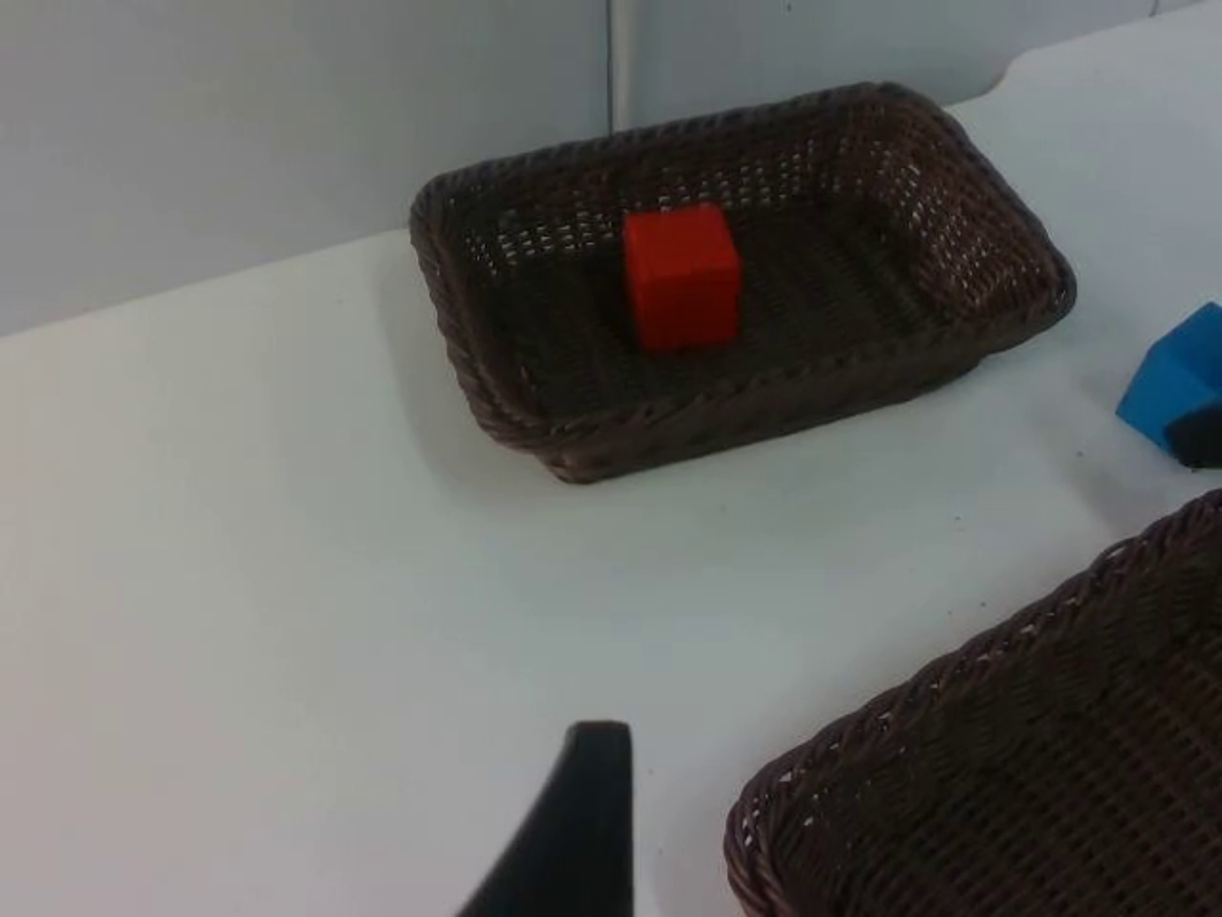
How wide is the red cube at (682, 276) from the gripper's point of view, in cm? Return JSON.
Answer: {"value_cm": 5.6}
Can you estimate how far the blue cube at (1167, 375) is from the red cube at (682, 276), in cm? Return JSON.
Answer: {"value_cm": 23.3}
